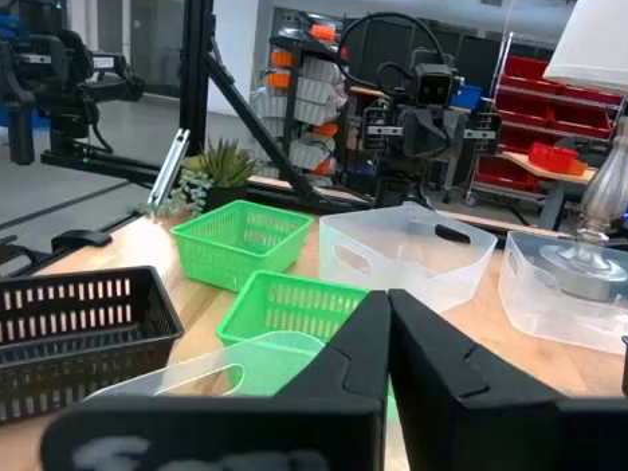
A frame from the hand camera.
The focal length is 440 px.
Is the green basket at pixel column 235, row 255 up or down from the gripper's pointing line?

down

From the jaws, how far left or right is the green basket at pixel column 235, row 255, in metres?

left: 0.119 metres

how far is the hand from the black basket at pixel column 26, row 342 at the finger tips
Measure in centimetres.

about 34.7 centimetres

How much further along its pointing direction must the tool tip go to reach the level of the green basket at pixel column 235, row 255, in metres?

about 0.307 metres

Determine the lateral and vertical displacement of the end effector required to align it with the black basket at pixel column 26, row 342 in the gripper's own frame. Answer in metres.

left: 0.256 metres / down: 0.141 metres

